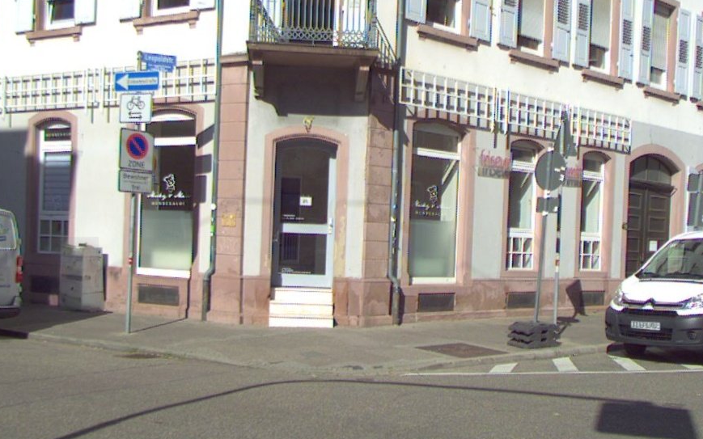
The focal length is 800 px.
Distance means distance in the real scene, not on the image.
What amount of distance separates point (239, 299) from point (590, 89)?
8.93m

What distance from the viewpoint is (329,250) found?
13620 millimetres

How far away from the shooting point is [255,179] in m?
13.2

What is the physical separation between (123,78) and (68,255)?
374 centimetres

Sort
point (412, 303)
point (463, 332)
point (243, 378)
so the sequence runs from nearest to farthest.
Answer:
point (243, 378), point (463, 332), point (412, 303)

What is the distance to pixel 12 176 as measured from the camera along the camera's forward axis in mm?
15990

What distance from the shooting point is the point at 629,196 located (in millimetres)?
18086

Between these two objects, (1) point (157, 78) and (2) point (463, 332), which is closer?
(2) point (463, 332)

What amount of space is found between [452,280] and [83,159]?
720 centimetres

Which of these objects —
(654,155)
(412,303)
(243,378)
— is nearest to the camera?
(243,378)

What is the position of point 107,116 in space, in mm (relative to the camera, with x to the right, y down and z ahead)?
(-4446, -1815, 14750)

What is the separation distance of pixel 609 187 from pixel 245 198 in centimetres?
881

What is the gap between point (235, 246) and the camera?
43.3ft

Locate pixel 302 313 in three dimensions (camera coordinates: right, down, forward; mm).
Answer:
(-784, 1463, 12902)

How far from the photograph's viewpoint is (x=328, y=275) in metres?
13.7

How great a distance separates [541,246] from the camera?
643 inches

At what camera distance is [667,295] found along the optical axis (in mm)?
10928

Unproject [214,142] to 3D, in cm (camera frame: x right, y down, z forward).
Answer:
(-230, -123, 1354)

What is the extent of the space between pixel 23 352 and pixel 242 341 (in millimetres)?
2893

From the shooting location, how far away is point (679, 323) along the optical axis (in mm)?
10592

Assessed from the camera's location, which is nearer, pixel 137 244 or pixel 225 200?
pixel 225 200

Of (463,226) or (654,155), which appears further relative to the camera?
(654,155)

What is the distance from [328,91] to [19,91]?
6631 mm
